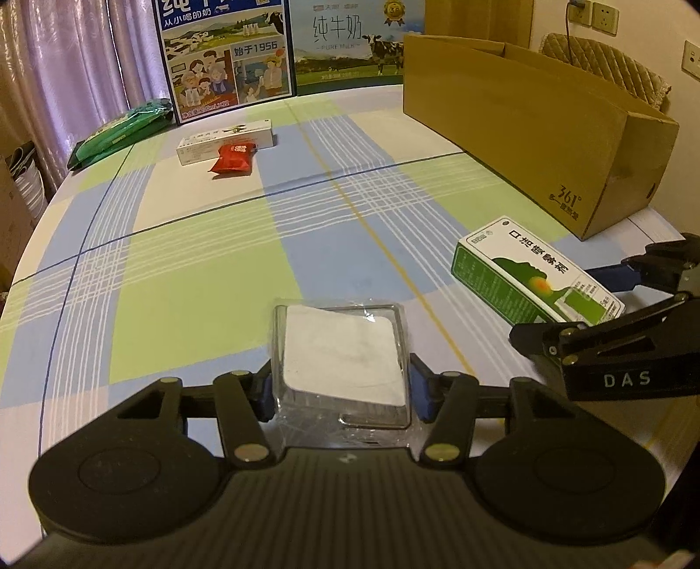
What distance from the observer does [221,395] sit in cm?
8.3

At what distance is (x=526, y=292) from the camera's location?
169mm

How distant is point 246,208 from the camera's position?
0.931ft

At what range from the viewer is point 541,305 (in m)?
0.161

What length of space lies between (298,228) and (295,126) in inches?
9.11

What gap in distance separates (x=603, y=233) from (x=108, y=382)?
431mm

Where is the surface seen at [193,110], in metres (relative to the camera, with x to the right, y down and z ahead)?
(-0.271, -0.288, 0.460)

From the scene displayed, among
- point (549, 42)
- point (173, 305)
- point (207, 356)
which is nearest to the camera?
point (207, 356)

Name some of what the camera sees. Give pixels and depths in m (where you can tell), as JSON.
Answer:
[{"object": "clear plastic packet", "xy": [341, 350]}, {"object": "long white box", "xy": [228, 140], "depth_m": 0.352}, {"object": "green pack", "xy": [118, 134], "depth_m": 0.408}, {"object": "large open cardboard box", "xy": [525, 123], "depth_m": 0.250}, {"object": "spray box", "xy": [525, 272], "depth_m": 0.178}]

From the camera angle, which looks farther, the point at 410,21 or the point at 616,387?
the point at 410,21

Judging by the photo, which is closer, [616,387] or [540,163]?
[616,387]

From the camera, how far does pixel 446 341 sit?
0.602ft

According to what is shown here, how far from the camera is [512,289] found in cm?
17.6

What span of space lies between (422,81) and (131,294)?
0.411 meters

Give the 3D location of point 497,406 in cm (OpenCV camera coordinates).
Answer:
(4.4, 3.8, 8.6)

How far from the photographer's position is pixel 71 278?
22.7 cm

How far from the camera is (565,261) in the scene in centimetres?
18.2

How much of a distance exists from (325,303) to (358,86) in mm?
510
